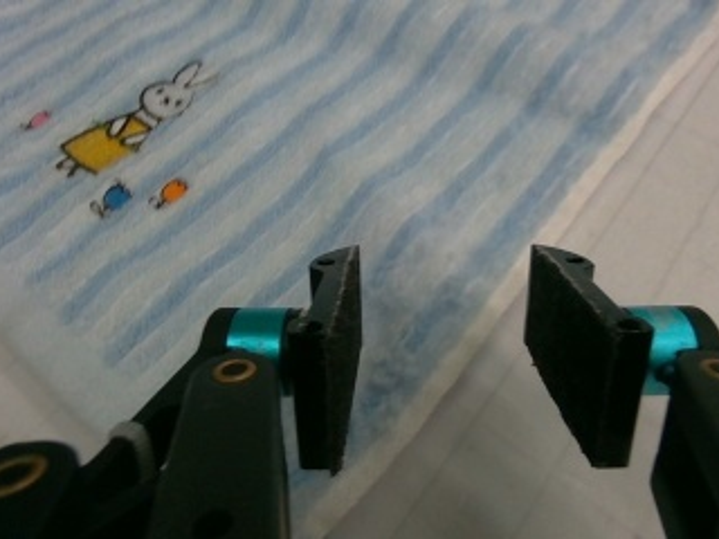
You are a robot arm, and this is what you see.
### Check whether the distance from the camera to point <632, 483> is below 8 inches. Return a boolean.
true

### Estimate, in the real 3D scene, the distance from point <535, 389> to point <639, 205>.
about 2.7 inches

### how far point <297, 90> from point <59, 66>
about 3.6 inches

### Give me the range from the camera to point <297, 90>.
about 6.7 inches

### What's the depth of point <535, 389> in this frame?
about 4.4 inches

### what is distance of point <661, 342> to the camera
about 2.7 inches

